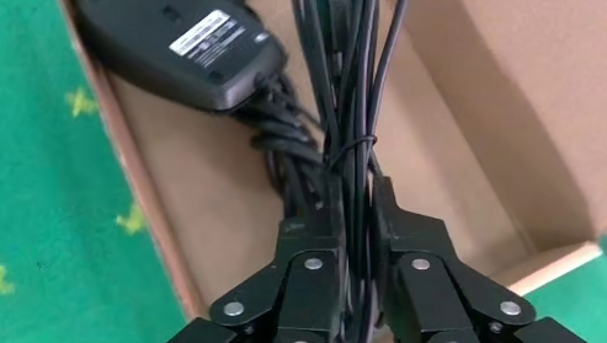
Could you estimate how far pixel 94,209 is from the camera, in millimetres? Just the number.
269
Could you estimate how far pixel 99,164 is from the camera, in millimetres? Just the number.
277
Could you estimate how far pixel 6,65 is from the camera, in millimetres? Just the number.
285
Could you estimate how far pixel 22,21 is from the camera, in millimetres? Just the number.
294
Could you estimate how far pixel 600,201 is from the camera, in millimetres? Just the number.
219
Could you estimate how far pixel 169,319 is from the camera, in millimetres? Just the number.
259
